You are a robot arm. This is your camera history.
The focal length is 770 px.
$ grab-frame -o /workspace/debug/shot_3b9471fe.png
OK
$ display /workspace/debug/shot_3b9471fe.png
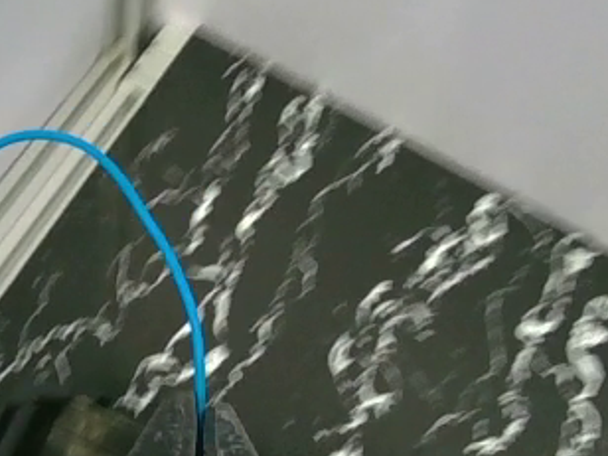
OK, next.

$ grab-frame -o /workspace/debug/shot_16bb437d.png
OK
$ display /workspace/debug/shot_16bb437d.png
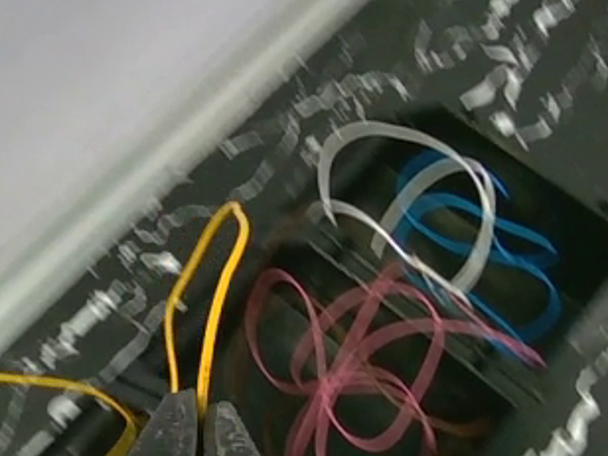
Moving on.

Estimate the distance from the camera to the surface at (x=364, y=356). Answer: Roughly 399 millimetres from the viewpoint.
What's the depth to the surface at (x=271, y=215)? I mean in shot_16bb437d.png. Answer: It's roughly 497 millimetres from the lens.
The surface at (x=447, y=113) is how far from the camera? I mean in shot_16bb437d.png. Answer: Around 461 millimetres.
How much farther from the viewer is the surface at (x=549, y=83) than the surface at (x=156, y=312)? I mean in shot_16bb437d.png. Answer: 125 millimetres farther.
